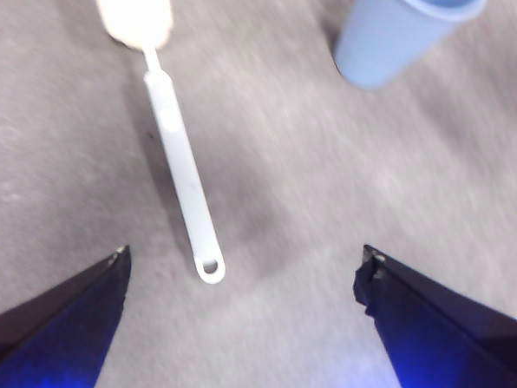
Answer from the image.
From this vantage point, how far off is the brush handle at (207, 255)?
~281 mm

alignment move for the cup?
109 mm right; 85 mm up

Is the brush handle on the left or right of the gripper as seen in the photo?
Left

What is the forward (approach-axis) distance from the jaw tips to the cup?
~180 mm

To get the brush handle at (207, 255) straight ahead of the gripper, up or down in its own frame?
Down

